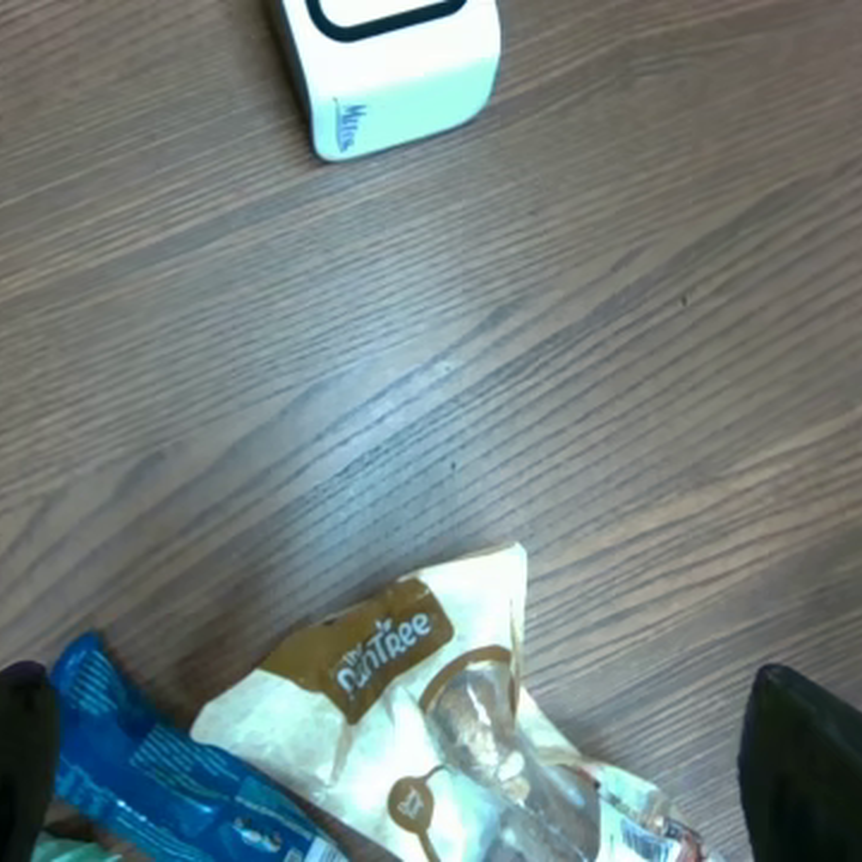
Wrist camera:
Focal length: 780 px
### In the tool frame, what's the up/down move from the current aim to the blue snack packet at 154,786?
Down by 18.8cm.

### I need to line up with the blue snack packet at 154,786. How far sideways?
Left by 9.2cm.

### Give me the range from the camera to the blue snack packet at 154,786.
30.6cm.

